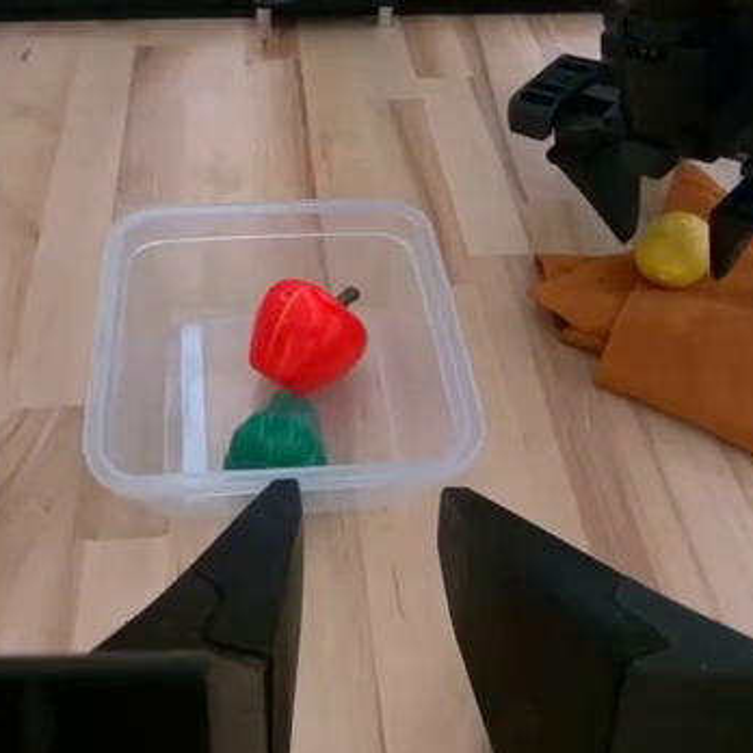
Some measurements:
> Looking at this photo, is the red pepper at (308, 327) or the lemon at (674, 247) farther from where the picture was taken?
Farther: the lemon
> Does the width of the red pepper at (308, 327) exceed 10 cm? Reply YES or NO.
NO.
